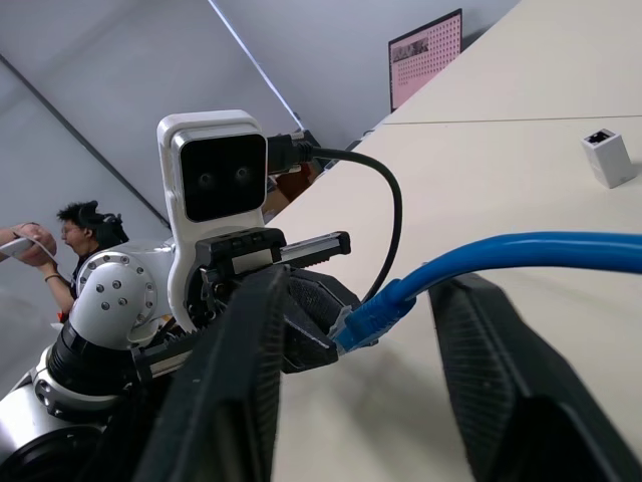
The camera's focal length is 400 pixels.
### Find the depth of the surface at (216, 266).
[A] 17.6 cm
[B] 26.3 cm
A

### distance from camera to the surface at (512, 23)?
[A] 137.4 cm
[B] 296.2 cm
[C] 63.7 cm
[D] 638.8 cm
C

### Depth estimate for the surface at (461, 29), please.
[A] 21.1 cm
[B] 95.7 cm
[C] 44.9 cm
B

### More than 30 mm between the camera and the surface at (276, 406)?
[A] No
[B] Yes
B

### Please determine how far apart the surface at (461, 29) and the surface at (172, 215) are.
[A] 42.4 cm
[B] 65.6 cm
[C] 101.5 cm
C

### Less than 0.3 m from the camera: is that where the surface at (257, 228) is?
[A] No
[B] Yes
B

